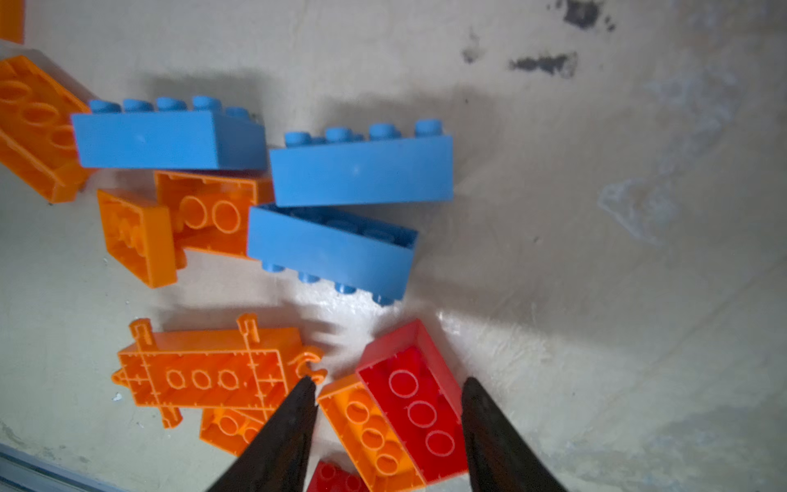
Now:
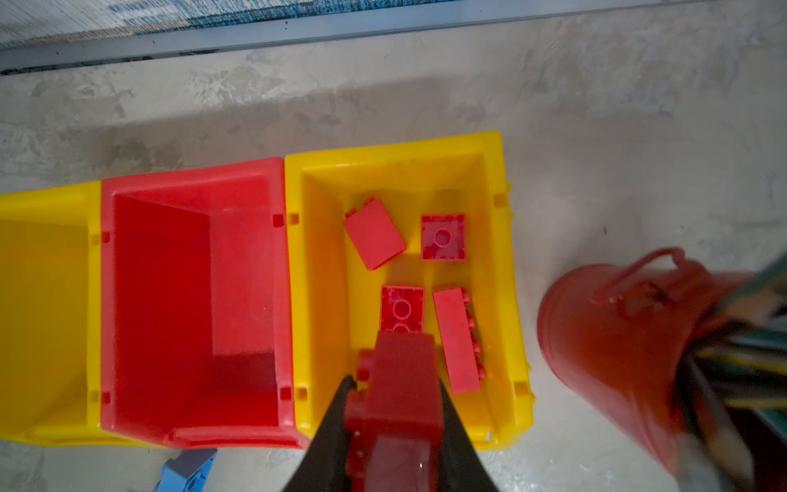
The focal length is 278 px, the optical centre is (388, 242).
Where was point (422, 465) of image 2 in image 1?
moved
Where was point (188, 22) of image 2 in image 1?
out of view
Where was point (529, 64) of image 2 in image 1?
out of view
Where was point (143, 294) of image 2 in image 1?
out of view
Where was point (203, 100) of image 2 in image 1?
out of view
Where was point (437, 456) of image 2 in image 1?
on the gripper
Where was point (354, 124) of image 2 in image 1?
out of view
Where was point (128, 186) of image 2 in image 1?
out of view
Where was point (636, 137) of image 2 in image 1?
out of view
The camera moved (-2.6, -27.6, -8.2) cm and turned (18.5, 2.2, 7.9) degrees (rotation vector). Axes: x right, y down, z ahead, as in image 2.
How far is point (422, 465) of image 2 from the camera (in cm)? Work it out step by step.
In image 1: it moved, so can't triangulate
Depth ≈ 6.2 cm
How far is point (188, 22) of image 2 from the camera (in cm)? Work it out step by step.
In image 1: out of view, so can't triangulate
Depth ≈ 27.8 cm
